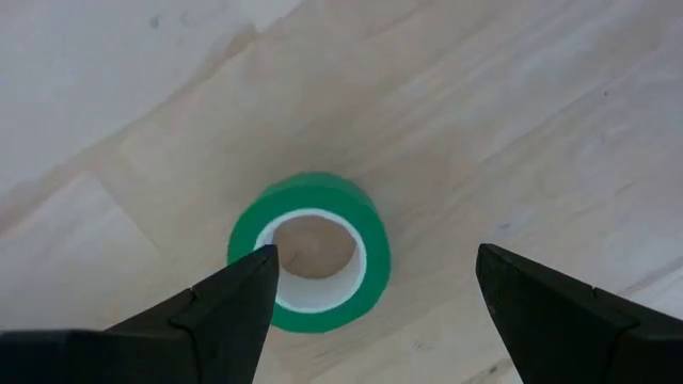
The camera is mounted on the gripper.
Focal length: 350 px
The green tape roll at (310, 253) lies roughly 6 cm from the fingertips.
